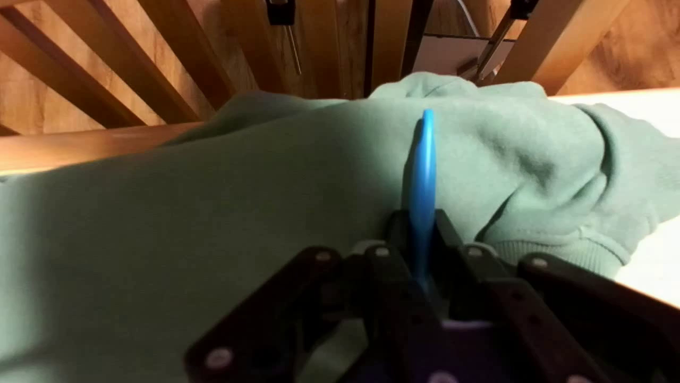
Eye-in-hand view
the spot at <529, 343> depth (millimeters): 76
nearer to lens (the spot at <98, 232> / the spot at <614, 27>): spot at <98, 232>
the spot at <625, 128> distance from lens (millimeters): 172
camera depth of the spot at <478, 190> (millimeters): 168
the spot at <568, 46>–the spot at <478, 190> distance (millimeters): 129
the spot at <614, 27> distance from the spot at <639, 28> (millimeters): 68
